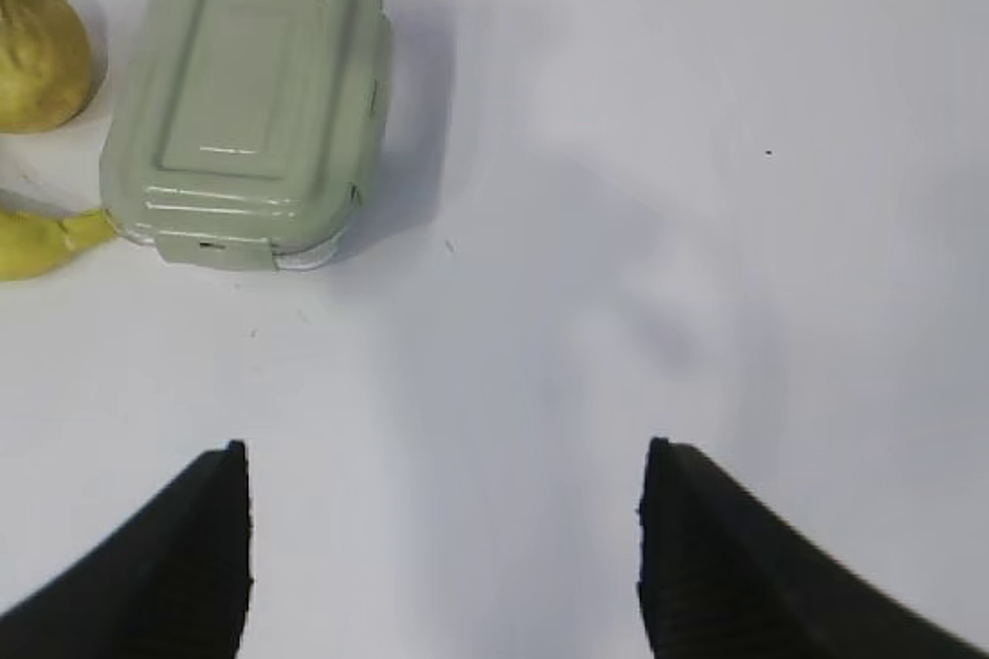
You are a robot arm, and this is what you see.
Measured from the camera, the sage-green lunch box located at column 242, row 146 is 34.3 centimeters away.
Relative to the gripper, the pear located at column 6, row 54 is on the left.
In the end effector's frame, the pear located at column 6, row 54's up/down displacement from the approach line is 2.0 centimeters up.
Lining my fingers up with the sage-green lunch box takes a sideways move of 7.2 centimeters left.
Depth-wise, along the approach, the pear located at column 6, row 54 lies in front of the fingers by 28.9 centimeters.
